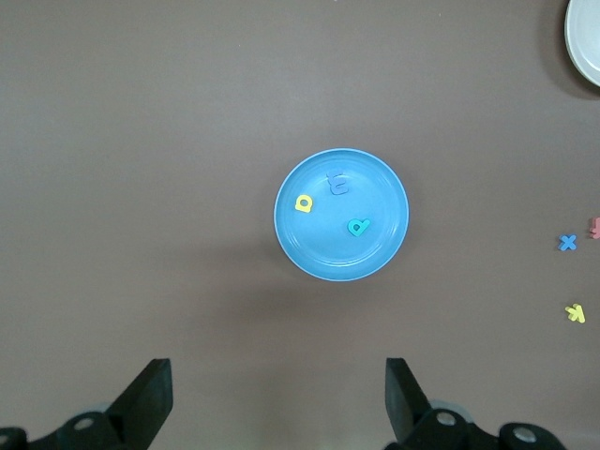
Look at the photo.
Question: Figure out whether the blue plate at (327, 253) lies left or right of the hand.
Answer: From what I can see, right.

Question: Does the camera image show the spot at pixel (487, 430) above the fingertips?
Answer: No.

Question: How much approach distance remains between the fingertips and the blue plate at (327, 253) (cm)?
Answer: Looks like 39.6 centimetres.

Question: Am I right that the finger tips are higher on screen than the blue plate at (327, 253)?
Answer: No.

